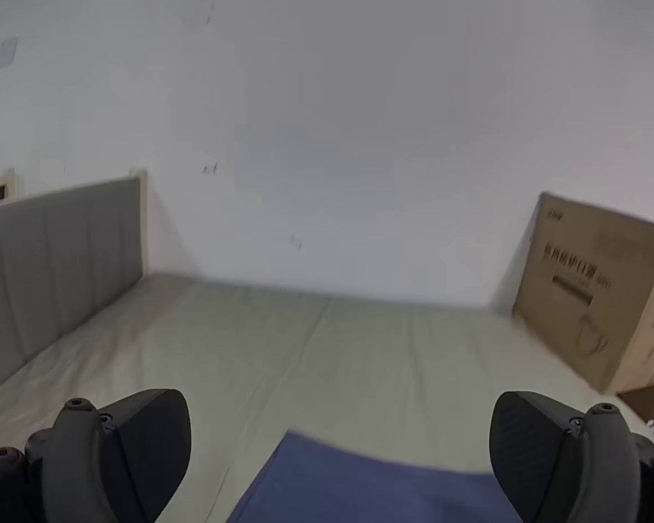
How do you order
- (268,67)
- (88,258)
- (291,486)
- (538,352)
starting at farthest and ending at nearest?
1. (268,67)
2. (538,352)
3. (88,258)
4. (291,486)

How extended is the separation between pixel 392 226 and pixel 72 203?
1.007m

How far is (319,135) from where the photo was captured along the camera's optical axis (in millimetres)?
997

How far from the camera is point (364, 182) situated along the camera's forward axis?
1.043m

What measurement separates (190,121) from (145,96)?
232 mm

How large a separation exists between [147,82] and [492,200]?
1376mm

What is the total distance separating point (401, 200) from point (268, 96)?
1.921ft

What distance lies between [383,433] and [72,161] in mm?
1487

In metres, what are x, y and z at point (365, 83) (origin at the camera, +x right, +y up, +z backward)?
(0.124, 0.594, -0.935)

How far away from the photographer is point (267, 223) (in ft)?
3.592

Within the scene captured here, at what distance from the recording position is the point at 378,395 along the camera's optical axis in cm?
64.0

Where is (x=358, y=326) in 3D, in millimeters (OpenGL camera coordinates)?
(93, -198, -935)

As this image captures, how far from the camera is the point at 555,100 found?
0.904 metres

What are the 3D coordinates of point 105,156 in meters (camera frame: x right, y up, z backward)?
(-0.895, 0.408, -1.015)

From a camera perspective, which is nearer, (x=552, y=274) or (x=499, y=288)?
(x=552, y=274)

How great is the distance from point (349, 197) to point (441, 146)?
36.9cm

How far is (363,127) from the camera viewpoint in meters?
0.984

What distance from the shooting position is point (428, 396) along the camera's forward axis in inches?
25.26

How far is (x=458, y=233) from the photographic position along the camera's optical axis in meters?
1.089

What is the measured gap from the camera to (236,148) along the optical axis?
3.328 ft

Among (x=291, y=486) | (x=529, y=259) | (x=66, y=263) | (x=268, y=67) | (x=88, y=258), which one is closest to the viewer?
(x=291, y=486)

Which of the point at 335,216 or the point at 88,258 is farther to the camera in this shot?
the point at 335,216
